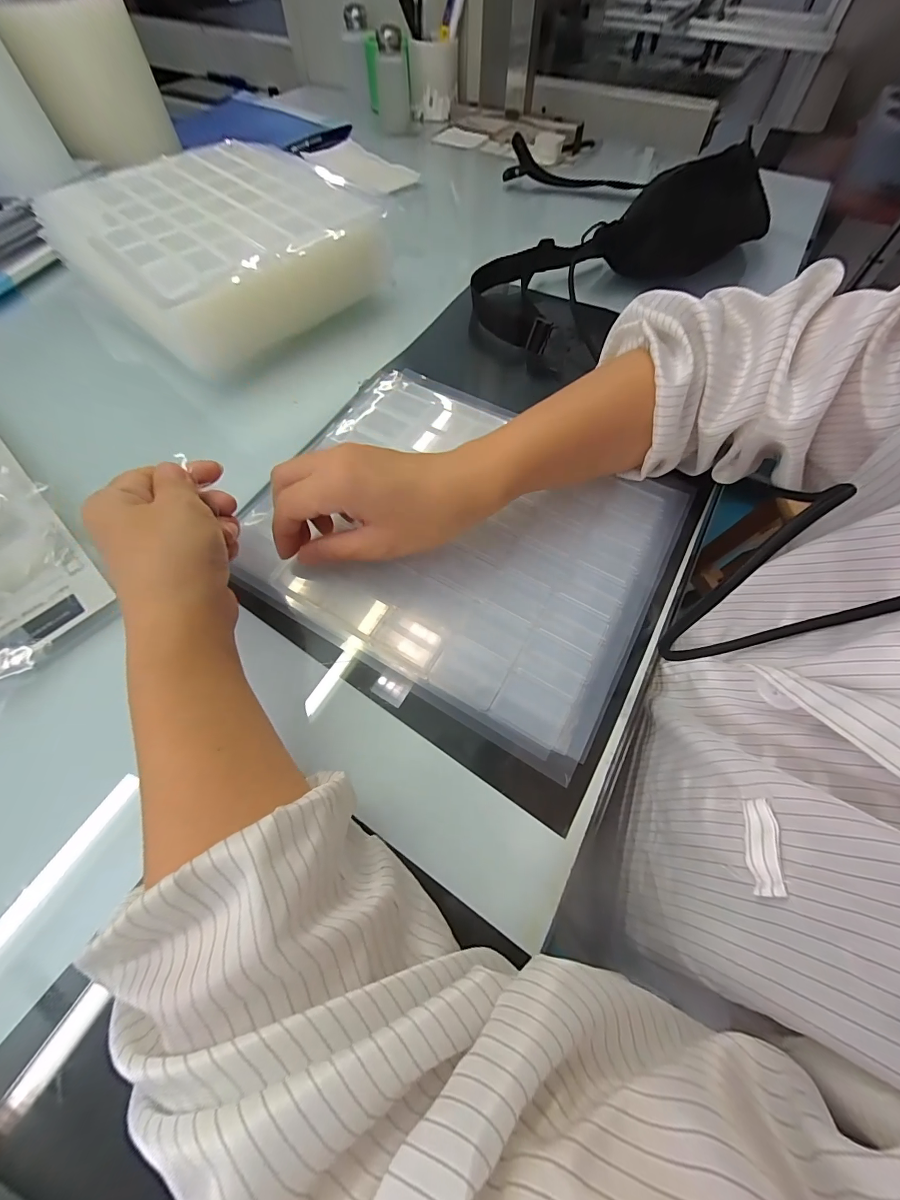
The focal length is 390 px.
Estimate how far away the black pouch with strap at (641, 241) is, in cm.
44.2
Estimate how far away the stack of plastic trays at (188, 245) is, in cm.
41.7
